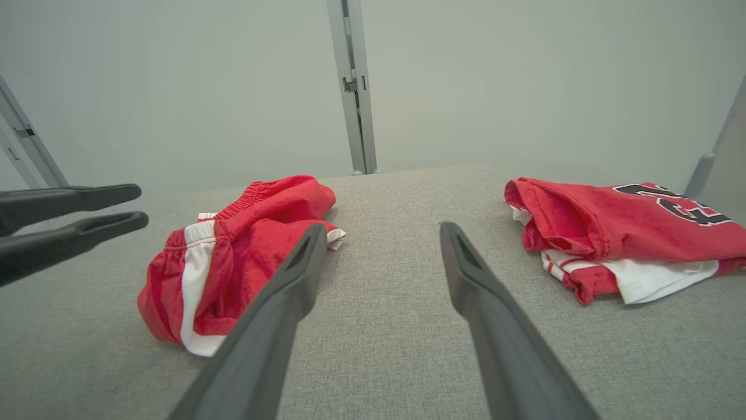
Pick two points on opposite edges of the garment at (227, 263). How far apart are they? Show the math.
Real span ≈ 21.0 cm
Edges: (150, 329), (320, 184)
Span in the image = √((320 - 150)² + (329 - 184)²) = 223 px
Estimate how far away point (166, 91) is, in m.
0.79
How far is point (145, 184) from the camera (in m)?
0.93
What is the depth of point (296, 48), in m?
0.73
